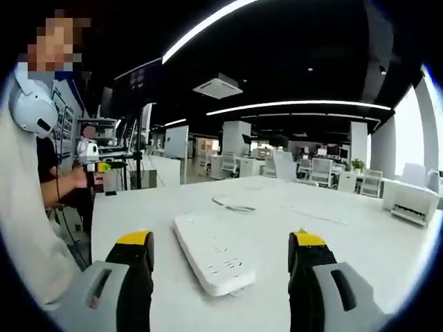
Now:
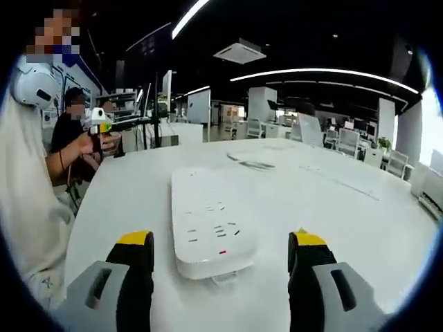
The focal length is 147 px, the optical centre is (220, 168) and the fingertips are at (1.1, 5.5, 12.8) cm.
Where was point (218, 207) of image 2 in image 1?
[223, 248]
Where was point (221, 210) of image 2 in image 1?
[225, 250]
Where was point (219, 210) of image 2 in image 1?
[224, 251]
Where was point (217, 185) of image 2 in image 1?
[216, 231]
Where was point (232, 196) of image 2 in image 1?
[230, 238]
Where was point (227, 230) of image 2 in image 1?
[234, 263]
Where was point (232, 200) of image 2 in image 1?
[232, 241]
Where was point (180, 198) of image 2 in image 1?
[192, 243]
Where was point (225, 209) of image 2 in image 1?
[229, 249]
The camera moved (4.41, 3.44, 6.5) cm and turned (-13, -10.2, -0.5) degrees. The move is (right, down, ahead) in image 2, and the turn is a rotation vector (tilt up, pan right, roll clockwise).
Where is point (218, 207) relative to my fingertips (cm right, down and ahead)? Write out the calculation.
In image 1: (223, 248)
Lens distortion: significant, but it mostly cancels in the depth
Without the rotation = (223, 248) rotated by (13, 10.2, 0.5) degrees = (248, 210)
Parallax in x = 248 - 218 = 30 px
Pixels from centre = 248 - 220 = 28 px
Depth = (focal length * move right - pixels from centre * move ahead) / parallax = (147 * 4.41 - 28 * 6.5) / 30 = (648.27 - 182) / 30 = 466.27 / 30 = 15.5 cm
Right of the camera = (x - centre x) * depth / focal length = (218 - 220) * 15.5 / 147 = -0.2 cm
Down from the camera = (y - centre y) * depth / focal length = (207 - 168) * 15.5 / 147 = 4.1 cm
Offset = (right, down, depth) - fingertips = (-0.2, 4.1, 15.5) - (1.1, 5.5, 12.8) = (-1.3, -1.4, 2.7) cm
Between the fingers? no
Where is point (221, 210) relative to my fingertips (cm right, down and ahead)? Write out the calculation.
In image 1: (225, 250)
Lens distortion: significant, but it mostly cancels in the depth
Without the rotation = (225, 250) rotated by (13, 10.2, 0.5) degrees = (250, 212)
Parallax in x = 250 - 221 = 29 px
Pixels from centre = 250 - 220 = 30 px
Depth = (focal length * move right - pixels from centre * move ahead) / parallax = (147 * 4.41 - 30 * 6.5) / 29 = (648.27 - 195) / 29 = 453.27 / 29 = 15.6 cm
Right of the camera: about 0.0 cm
Down from the camera: about 4.7 cm
Offset = (right, down, depth) - fingertips = (0.0, 4.7, 15.6) - (1.1, 5.5, 12.8) = (-1.1, -0.8, 2.8) cm
Between the fingers? no
